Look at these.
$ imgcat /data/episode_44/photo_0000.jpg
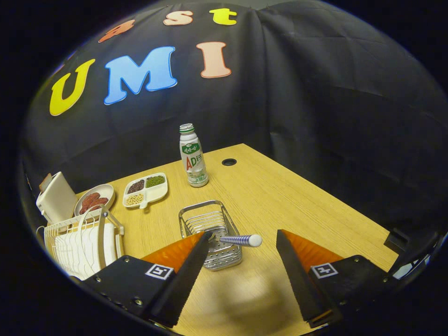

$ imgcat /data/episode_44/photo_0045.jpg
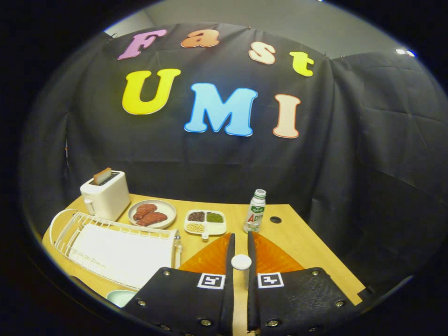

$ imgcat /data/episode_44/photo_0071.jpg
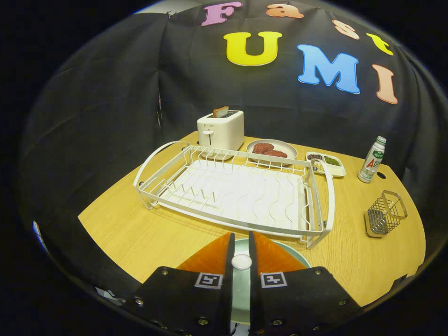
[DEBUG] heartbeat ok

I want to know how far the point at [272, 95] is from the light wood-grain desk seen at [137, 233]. Straight line: 83 cm.
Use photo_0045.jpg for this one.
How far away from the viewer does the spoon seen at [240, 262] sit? The camera is 8 cm from the spoon seen at [240, 262].
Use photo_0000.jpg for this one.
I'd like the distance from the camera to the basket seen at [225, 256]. About 18 cm from the camera.
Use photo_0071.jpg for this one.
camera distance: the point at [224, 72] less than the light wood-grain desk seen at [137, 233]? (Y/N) N.
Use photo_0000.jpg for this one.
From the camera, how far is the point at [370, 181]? It's roughly 41 cm from the lens.
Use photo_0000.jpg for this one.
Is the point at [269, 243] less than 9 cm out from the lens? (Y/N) N.
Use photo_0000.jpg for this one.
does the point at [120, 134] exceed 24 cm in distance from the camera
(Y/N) Y.
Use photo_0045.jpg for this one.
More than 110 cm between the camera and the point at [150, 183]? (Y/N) N.
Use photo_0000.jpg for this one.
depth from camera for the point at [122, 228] Maybe 29 cm.
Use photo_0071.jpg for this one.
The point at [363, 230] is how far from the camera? About 21 cm.
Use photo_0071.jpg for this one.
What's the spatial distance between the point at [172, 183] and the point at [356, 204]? I'd say 53 cm.
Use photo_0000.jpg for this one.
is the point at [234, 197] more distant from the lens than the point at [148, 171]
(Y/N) N.
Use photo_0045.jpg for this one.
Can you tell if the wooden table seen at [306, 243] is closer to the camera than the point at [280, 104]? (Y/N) Y.
